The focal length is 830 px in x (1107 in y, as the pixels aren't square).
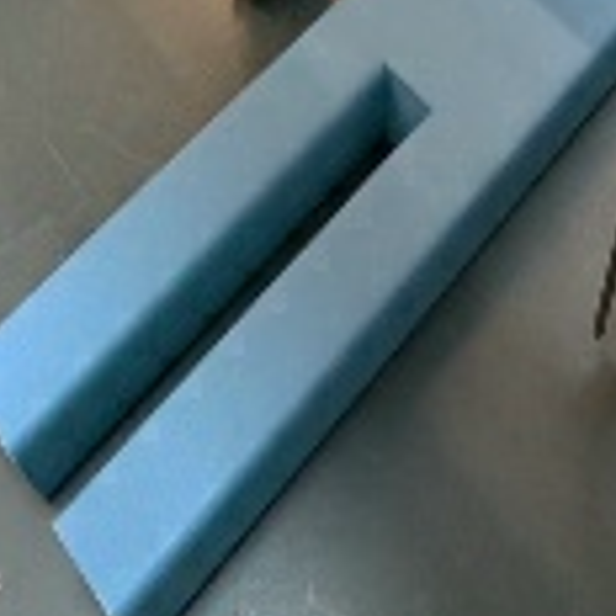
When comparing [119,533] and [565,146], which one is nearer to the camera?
[119,533]

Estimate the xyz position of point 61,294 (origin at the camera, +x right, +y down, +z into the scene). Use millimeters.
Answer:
(-37, -2, 128)

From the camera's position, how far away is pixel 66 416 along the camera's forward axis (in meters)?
0.125

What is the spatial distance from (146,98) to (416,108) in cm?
5.4

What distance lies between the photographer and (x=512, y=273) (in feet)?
0.463

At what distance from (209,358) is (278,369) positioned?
10mm

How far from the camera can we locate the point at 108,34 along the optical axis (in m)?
0.169

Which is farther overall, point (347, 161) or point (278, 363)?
point (347, 161)

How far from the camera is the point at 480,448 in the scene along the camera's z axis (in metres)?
0.130

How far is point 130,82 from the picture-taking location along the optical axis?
16.3 centimetres

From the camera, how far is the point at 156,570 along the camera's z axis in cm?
11.3

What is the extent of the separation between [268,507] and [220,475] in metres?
0.016

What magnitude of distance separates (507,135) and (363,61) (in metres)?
0.027

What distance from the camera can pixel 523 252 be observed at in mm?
143

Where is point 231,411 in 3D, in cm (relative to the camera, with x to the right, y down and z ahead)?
(-1.1, 1.1, 11.9)

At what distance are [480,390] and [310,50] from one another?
0.172ft

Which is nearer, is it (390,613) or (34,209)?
(390,613)

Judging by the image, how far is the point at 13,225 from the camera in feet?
0.502

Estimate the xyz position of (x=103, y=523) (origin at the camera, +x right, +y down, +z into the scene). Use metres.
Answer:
(-0.027, 0.022, 0.115)

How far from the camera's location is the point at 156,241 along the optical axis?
0.429 ft
